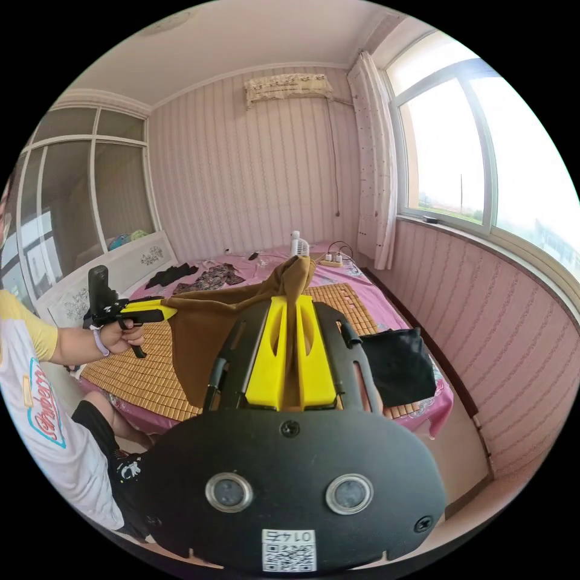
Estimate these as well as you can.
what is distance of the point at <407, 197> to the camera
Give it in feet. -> It's roughly 4.8 ft from the lens.
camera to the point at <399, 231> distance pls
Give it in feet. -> I'd say 4.9 ft.
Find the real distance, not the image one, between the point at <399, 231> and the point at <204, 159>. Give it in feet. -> I get 8.2 ft.
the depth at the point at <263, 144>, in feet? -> The point at <263, 144> sits about 5.2 ft away.
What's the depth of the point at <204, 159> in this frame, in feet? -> The depth is 5.2 ft.
